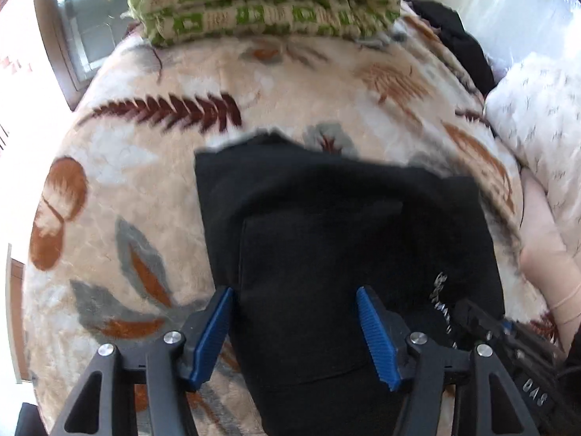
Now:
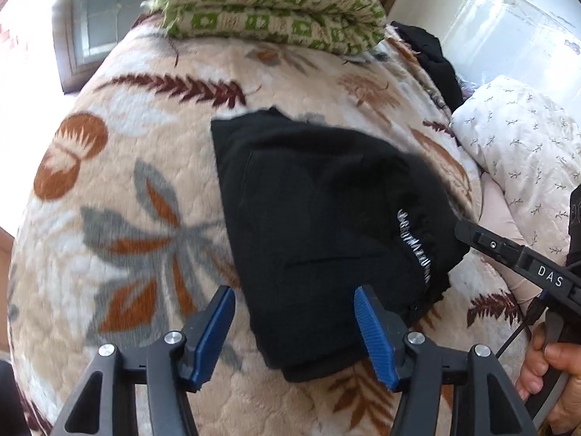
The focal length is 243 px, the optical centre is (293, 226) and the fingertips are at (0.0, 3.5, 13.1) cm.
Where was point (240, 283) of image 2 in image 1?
[242, 369]
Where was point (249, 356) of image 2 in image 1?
out of view
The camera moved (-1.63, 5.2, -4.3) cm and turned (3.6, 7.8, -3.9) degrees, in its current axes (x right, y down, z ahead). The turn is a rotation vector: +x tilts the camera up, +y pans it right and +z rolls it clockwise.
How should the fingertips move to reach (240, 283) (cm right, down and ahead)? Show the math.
Match in image 1: (242, 369)
Lens distortion: too large to triangulate
Depth ≈ 14.3 cm
Right of the camera = (x − centre x) × depth ÷ focal length = (240 − 293) × 14.3 ÷ 243 = -3.1 cm
Down from the camera = (y − centre y) × depth ÷ focal length = (283 − 226) × 14.3 ÷ 243 = 3.4 cm
From the fingertips = (right, down, depth) − fingertips = (-3.1, 3.4, 14.3) − (0.0, 3.5, 13.1) = (-3.1, -0.1, 1.2) cm
Between the fingers? maybe
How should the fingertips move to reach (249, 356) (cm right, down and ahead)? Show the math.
Match in image 1: out of view, so can't triangulate
Depth ≈ 13.6 cm
Right of the camera ≈ -2.8 cm
Down from the camera ≈ 8.1 cm
From the fingertips = (right, down, depth) − fingertips = (-2.8, 8.1, 13.6) − (0.0, 3.5, 13.1) = (-2.8, 4.6, 0.5) cm
Between the fingers? no
